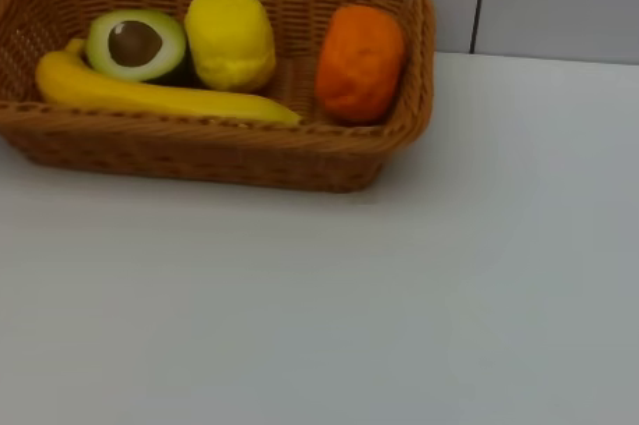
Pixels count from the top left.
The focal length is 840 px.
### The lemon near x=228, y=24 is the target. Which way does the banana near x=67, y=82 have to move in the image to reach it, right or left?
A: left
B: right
B

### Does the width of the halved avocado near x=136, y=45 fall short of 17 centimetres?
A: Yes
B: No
A

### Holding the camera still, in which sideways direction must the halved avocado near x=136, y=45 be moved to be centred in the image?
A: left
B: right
B

